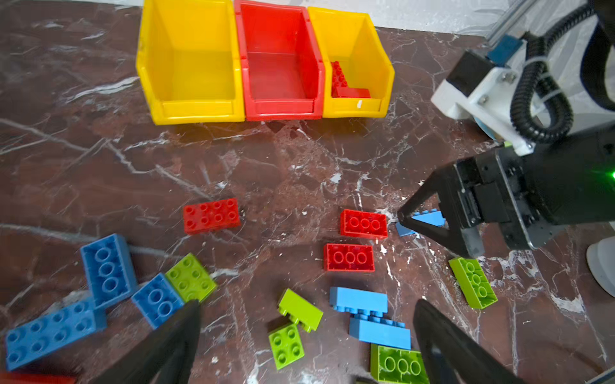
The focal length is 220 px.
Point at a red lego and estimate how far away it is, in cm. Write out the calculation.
Location: (216, 215)
Opposite edges: (184, 221), (238, 212)
Size in the image = sqrt((238 - 184)^2 + (221 - 212)^2) = 55 px
Real size: about 6.4 cm
Depth = focal length * real size / size in the image = 220 * 6.4 / 55 = 25.6 cm
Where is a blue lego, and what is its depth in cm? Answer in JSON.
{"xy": [110, 271], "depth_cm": 23.4}
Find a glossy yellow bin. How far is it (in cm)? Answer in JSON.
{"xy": [189, 64], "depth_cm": 37.1}
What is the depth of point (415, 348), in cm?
27.7
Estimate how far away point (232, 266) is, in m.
0.272
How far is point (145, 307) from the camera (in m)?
0.224
